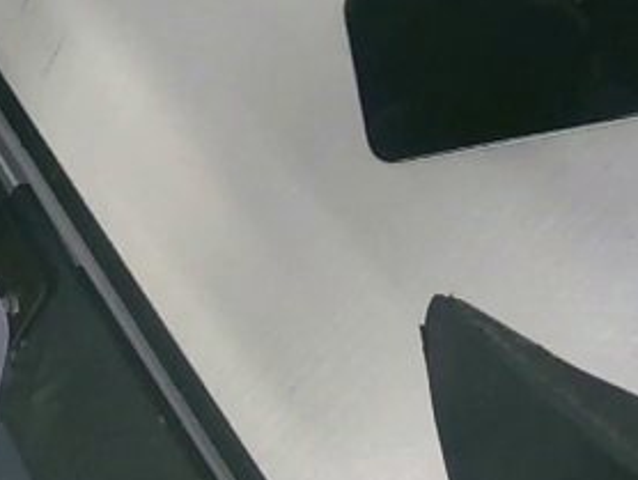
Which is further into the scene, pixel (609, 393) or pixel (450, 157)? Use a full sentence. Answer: Comparing pixel (450, 157) and pixel (609, 393), the more distant object is pixel (450, 157).
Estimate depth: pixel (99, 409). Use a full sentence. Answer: In this image, the depth of pixel (99, 409) is roughly 18.7 inches.
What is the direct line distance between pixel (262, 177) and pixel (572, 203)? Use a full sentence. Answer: The vector from pixel (262, 177) to pixel (572, 203) has a length of 5.3 inches.
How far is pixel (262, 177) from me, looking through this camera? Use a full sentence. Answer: The distance between the lens and pixel (262, 177) is 15.2 inches.
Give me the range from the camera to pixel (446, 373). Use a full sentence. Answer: From where the picture was taken, pixel (446, 373) is about 5.6 inches away.
